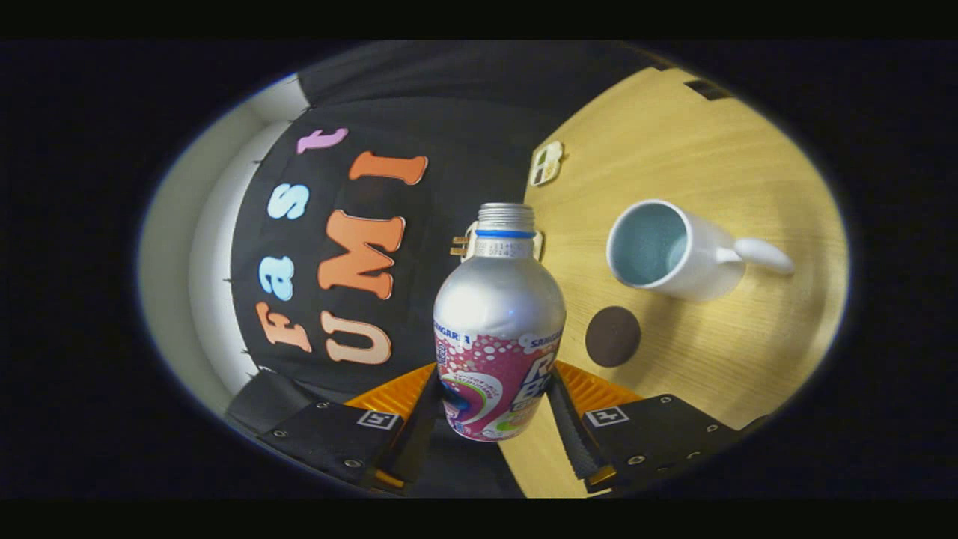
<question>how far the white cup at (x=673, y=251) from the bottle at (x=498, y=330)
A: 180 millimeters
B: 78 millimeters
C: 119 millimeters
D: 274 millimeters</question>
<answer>A</answer>
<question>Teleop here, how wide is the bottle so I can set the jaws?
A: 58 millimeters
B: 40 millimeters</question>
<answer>A</answer>
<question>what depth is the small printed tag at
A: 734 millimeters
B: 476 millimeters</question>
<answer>B</answer>
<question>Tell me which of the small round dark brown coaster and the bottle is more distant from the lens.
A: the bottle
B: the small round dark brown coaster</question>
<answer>B</answer>
